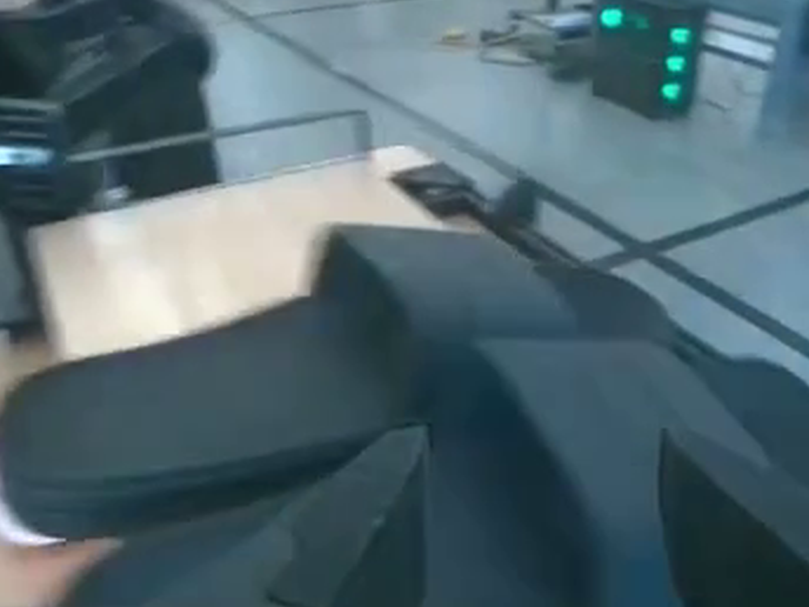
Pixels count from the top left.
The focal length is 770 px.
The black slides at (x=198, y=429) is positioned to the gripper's left.
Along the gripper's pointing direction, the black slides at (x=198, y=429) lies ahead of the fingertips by 12.1 cm.
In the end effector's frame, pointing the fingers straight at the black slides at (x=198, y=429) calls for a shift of 10.1 cm to the left and 5.6 cm down.
